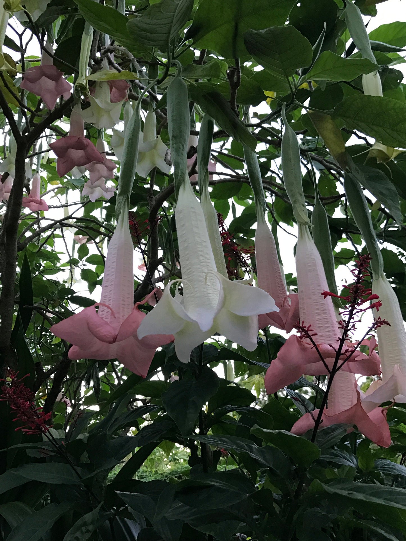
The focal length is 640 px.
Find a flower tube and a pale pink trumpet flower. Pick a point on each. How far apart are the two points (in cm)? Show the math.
Flower tube: pixel (204, 292), depth ≈ 73.1 cm
Pale pink trumpet flower: pixel (112, 314), depth ≈ 75.3 cm
Offset across the image ≈ 11.1 cm
Depth offset = 75.3 − 73.1 = 2.2 cm
Straight-line distance = √(offset across the image² + depth offset²) = √(11.1² + 2.2²) = 11.3 cm
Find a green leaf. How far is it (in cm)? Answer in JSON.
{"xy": [253, 451], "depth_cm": 91.9}
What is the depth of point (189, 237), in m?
0.765
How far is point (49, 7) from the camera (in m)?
1.136
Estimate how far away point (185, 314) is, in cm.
70.3
